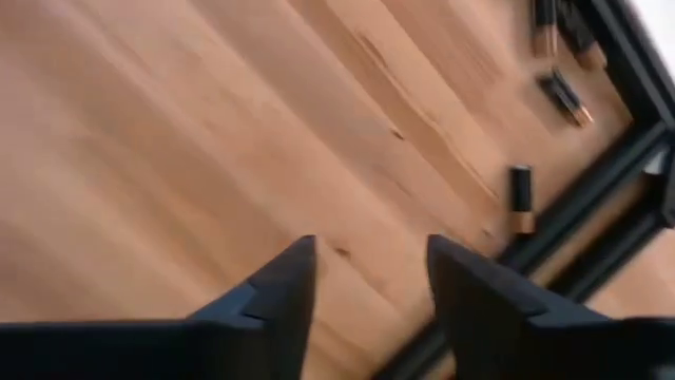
Is the small coppery cylindrical battery at (521,170) less or more of a hazard to an arm working on the left side of the view than to one on the right?
[A] less
[B] more
[A]
If the small coppery cylindrical battery at (521,170) were slid straight up to the top edge of the photo, would it still be in the left half?
[A] yes
[B] no
[B]
